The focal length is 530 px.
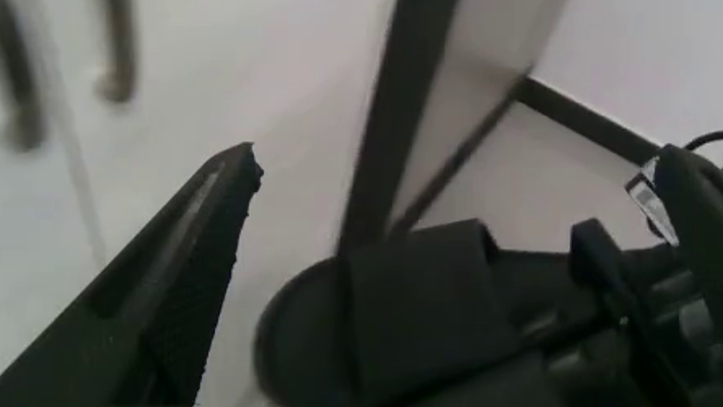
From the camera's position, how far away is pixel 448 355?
25.1 centimetres

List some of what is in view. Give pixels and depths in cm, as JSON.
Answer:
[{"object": "black slippers", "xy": [419, 321], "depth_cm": 26.3}]

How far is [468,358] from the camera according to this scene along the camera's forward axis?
0.818ft

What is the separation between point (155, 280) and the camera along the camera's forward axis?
8.9cm

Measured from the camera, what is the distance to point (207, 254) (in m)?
0.102

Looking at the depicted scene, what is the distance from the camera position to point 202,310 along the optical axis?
10.0 cm

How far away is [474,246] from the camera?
0.914 feet
